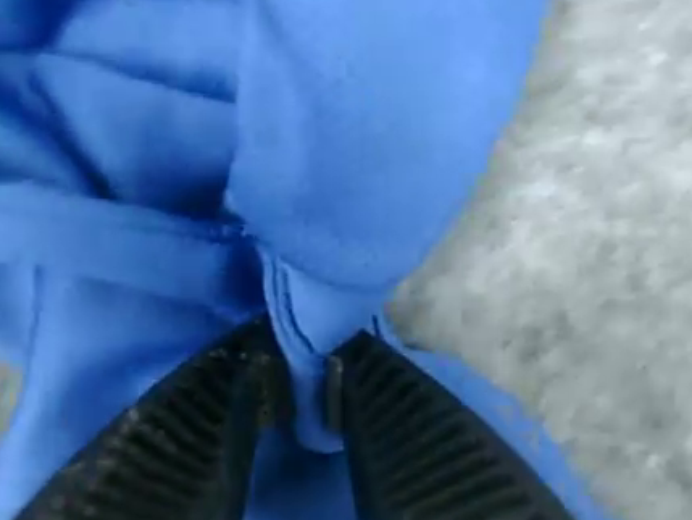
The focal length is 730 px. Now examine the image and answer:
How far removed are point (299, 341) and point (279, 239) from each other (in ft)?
0.07

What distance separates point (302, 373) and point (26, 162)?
0.184ft

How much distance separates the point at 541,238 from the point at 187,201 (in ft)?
0.19

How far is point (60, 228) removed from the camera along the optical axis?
0.12 m

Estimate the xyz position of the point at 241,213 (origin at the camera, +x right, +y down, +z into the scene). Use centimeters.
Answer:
(-1.6, -0.7, 11.2)

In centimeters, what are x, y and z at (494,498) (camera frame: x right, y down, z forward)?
(1.8, 2.9, 9.0)

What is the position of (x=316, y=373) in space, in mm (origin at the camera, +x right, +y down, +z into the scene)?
(-5, 19, 125)

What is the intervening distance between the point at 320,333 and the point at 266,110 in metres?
0.04

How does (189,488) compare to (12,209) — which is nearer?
(189,488)

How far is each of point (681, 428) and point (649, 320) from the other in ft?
0.09

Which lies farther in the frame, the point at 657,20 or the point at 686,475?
the point at 686,475

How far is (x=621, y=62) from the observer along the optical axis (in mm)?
103

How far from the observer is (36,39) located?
0.361 feet

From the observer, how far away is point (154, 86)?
108 millimetres

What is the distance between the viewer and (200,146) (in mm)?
111

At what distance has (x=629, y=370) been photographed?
13.4 centimetres

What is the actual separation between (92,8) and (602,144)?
0.08 metres

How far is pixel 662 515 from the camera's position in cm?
15.4

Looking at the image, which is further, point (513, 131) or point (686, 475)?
point (686, 475)

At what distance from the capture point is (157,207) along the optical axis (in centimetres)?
11.9

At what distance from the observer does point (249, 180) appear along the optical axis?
0.11m
